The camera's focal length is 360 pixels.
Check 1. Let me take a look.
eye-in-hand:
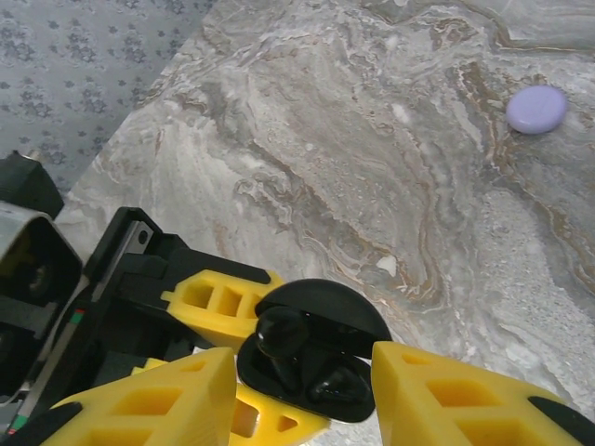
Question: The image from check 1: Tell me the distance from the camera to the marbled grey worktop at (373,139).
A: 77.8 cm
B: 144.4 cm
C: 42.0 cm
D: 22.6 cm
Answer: C

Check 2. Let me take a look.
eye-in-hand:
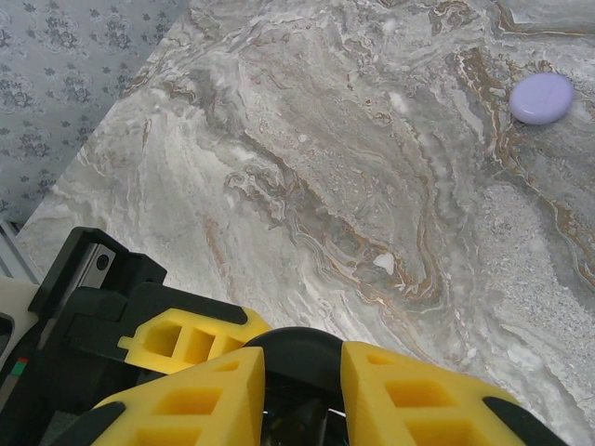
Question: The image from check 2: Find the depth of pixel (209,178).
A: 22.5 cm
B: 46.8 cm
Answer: B

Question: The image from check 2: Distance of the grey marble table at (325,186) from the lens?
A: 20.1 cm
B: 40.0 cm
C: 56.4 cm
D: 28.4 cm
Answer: B

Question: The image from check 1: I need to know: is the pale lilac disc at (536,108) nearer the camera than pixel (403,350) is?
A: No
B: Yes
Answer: A

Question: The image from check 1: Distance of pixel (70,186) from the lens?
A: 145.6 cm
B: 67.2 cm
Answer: B

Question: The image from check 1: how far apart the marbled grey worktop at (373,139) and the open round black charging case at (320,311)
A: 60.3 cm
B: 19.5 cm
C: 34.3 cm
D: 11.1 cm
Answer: C

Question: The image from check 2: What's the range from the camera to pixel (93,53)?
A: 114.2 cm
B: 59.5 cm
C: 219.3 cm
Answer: B

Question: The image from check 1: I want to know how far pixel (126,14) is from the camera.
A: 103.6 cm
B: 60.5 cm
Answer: B

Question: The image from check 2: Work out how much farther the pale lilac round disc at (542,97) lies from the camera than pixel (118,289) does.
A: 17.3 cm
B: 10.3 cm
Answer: A

